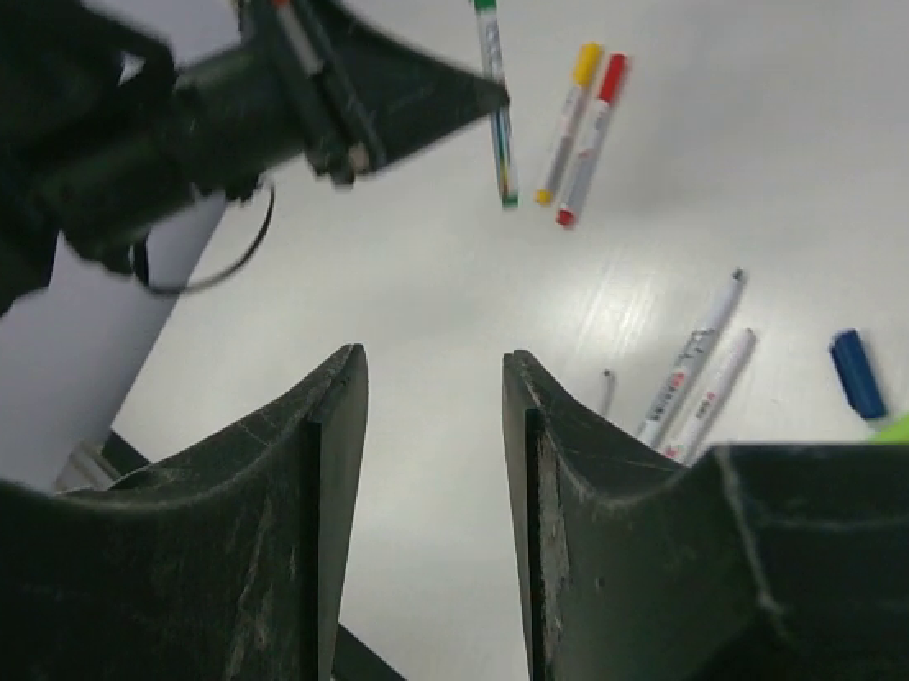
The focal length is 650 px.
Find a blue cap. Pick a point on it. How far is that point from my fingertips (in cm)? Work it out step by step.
Where the fingertips would meet: pixel (447, 355), depth ≈ 14.9 cm
Blue cap: pixel (847, 348), depth ≈ 30.2 cm
Ahead = object depth − fingertip depth = 30.2 − 14.9 = 15.3 cm
Right of the fingertips ≈ 18.6 cm
Down from the fingertips ≈ 1.4 cm
Straight-line distance = √(ahead² + right² + down²) = √(15.3² + 18.6² + 1.4²) = 24.1 cm
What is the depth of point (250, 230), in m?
0.72
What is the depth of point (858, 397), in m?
0.29
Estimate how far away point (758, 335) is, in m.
0.34
